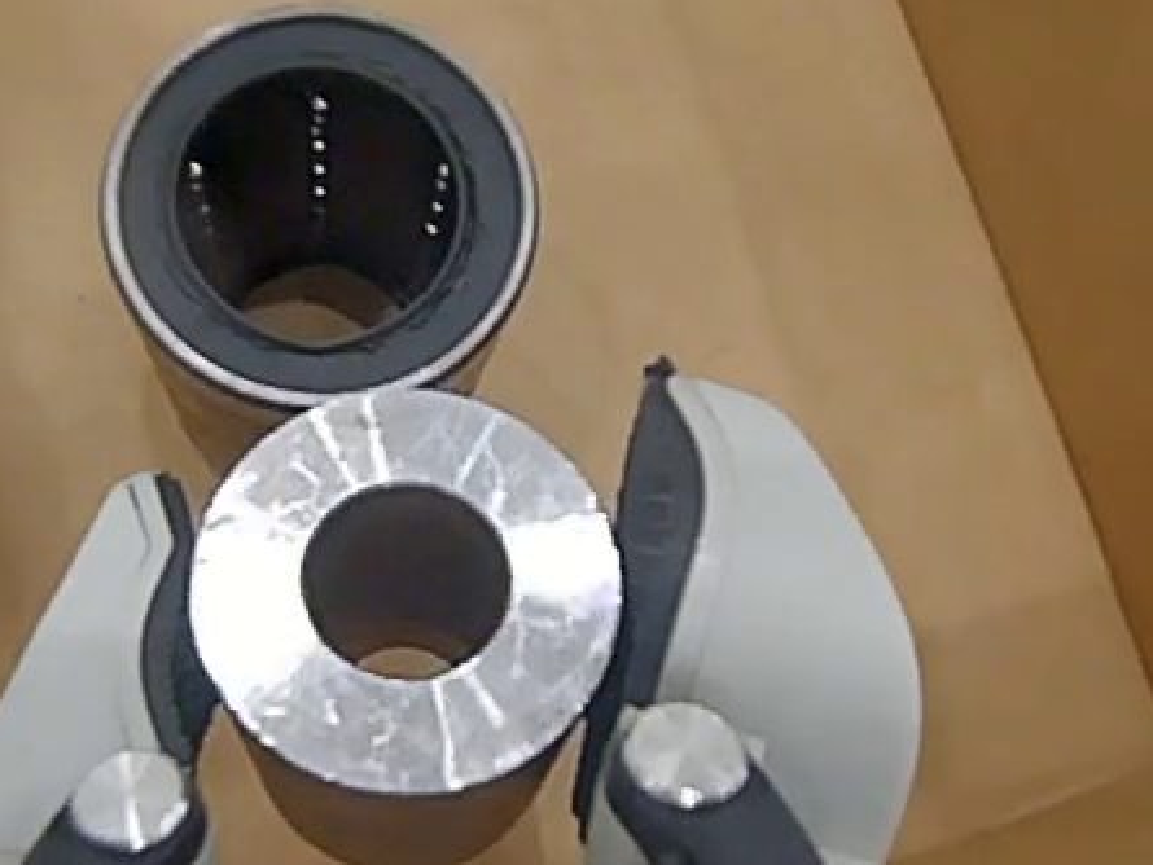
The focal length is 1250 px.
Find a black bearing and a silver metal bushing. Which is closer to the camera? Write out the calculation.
Black bearing: pixel (330, 348), depth: about 14.0 cm
Silver metal bushing: pixel (527, 615), depth: about 10.8 cm
Comparison: 10.8 < 14.0
Closer: silver metal bushing
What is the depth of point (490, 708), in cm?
10.5
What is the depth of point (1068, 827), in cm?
19.2
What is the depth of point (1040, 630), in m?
0.212
